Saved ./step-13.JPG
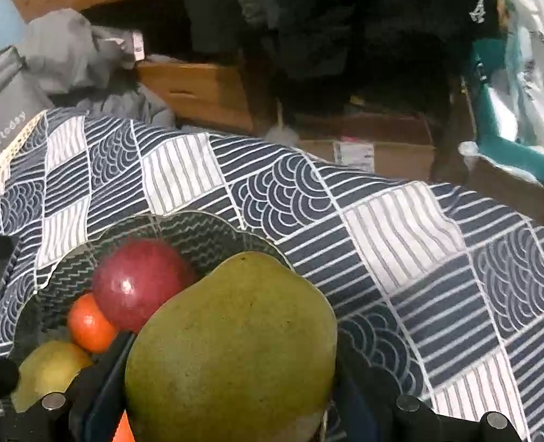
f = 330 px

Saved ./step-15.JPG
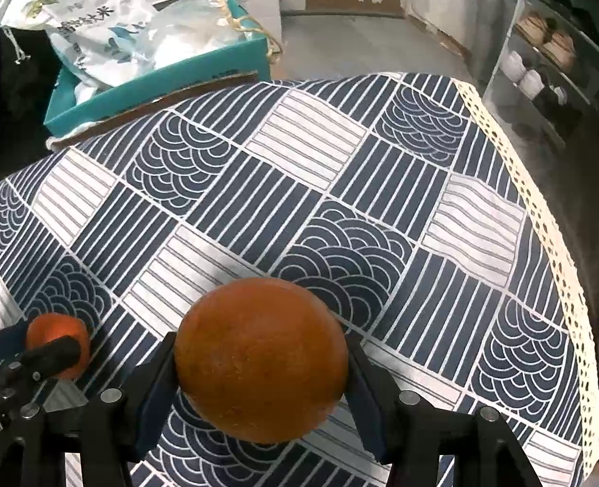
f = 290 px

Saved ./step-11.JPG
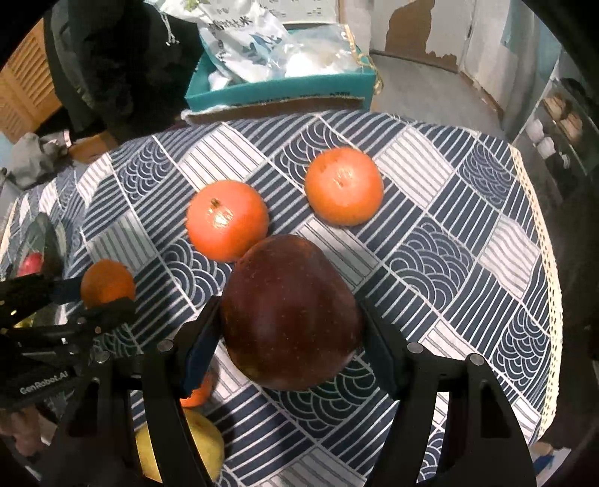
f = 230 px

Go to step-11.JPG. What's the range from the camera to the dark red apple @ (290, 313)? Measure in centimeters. Roughly 8.5 centimeters from the viewpoint.
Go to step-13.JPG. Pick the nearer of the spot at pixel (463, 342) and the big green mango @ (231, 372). The big green mango @ (231, 372) sits closer.
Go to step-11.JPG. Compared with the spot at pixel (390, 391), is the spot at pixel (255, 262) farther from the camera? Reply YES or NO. YES
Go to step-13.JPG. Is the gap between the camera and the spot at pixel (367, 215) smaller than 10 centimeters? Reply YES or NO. NO
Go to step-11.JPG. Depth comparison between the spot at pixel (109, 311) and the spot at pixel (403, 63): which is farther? The spot at pixel (403, 63) is deeper.
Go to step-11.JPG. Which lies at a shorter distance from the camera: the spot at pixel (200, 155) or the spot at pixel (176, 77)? That's the spot at pixel (200, 155).
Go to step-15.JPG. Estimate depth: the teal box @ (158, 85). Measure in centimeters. Maybe 32.6 centimeters.
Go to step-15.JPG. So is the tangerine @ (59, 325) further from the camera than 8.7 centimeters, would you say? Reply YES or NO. YES
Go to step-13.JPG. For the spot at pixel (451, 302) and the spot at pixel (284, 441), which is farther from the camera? That would be the spot at pixel (451, 302).
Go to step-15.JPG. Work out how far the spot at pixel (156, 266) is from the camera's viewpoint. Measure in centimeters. I'd estimate 18.4 centimeters.
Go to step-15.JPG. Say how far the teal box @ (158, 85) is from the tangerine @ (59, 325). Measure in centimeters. Roughly 33.7 centimeters.
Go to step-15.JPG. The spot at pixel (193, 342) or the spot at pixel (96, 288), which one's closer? That's the spot at pixel (193, 342).
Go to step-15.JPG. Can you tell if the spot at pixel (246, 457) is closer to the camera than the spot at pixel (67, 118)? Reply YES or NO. YES
